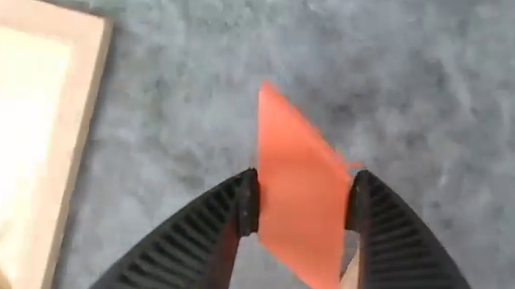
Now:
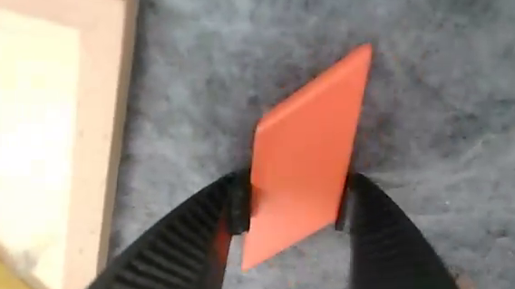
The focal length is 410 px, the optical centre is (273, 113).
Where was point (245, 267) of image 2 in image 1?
hidden
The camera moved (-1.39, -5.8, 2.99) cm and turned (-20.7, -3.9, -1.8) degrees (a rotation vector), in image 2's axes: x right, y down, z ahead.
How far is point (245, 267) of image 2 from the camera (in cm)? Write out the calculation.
Same point in image 1: hidden, so can't triangulate
Depth by eye ≈ 13.6 cm
